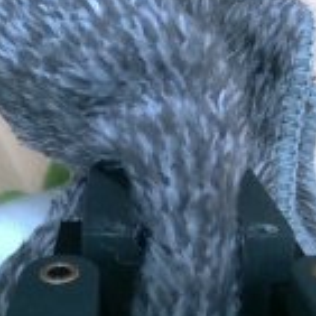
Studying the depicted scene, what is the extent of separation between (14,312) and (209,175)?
36mm

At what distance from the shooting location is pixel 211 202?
0.077 m

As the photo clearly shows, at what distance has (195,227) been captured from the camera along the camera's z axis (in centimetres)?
7.6

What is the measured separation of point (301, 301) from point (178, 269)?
0.018m

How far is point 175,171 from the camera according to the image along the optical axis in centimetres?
7.8

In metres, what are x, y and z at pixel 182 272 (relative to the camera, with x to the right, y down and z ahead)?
(0.004, 0.017, 0.074)

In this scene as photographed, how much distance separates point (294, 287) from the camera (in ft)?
0.233

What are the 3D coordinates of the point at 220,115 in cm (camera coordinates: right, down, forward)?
(1.0, -0.7, 8.2)

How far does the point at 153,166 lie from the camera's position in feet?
0.259

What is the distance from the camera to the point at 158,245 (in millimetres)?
76

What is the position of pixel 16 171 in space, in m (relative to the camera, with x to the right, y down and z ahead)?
(-0.068, 0.007, 0.231)

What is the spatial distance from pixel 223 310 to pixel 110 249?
1.9 centimetres

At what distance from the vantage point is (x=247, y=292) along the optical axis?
0.251 ft

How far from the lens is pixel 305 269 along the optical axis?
0.074 m

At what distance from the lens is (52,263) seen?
0.236 feet
